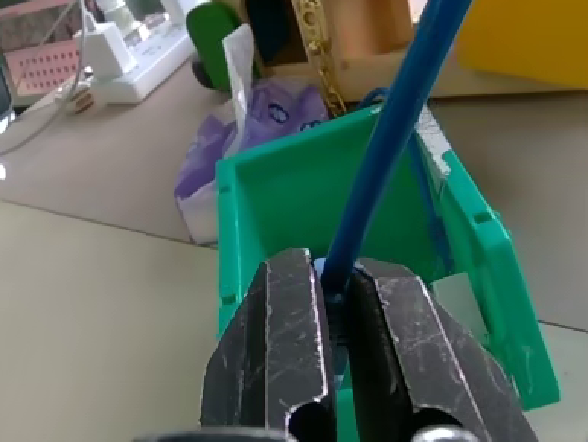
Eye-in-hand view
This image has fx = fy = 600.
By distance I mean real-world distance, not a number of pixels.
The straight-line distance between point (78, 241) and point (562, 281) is 37.3cm.
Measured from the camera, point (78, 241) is 50.4cm away.
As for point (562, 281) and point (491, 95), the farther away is point (491, 95).
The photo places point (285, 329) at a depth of 7.8cm.
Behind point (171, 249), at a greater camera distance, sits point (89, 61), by 23.6cm.
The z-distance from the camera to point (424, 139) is 31.3cm.
